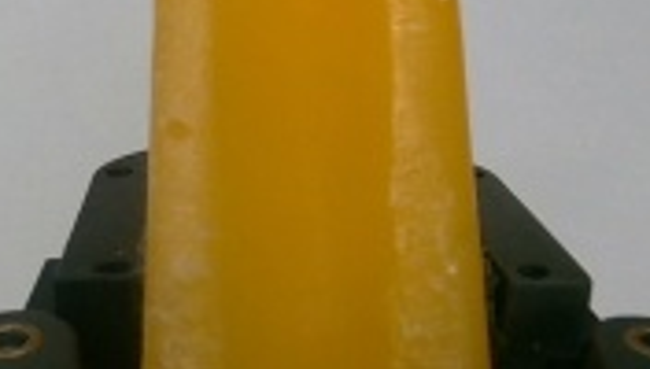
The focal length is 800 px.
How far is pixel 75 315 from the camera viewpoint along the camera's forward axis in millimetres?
80

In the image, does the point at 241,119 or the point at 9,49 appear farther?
the point at 9,49

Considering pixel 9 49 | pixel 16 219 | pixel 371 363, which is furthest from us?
pixel 9 49

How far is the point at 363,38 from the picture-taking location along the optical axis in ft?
0.27

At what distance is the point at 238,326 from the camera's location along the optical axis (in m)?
0.07

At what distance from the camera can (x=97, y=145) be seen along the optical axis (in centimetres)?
25.3

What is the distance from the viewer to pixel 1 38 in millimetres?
265

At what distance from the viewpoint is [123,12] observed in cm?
27.5

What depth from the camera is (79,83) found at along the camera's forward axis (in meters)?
0.26

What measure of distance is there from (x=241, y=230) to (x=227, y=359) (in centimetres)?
1.2

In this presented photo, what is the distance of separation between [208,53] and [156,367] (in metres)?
0.03

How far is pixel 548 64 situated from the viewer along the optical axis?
28.8 centimetres

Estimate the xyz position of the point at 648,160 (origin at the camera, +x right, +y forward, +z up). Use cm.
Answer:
(10.5, 27.8, 0.7)

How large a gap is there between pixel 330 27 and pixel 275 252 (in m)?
0.02

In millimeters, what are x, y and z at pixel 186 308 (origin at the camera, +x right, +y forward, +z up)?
(-13, 73, -11)

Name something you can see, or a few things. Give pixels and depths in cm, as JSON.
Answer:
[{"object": "yellow block", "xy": [304, 252], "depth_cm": 7.5}]

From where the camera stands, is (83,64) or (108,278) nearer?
(108,278)
